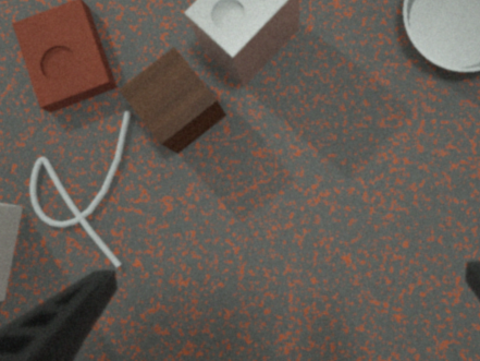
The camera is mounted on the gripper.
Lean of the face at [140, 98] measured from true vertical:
90 degrees
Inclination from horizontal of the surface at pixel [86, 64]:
0 degrees
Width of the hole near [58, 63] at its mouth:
3 cm
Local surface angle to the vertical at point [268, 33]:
0 degrees
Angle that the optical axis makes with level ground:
82 degrees
